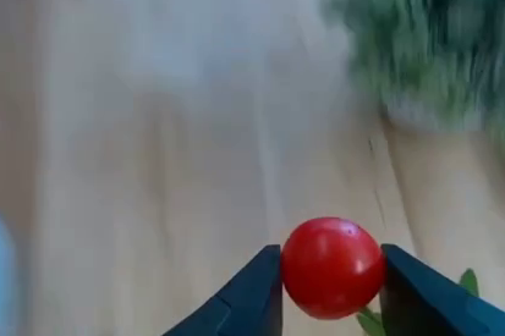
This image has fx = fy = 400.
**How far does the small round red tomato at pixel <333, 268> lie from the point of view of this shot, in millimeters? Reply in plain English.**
Looking through the camera, the small round red tomato at pixel <333, 268> is about 91 millimeters away.

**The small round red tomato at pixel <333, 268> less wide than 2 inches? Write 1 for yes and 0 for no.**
1

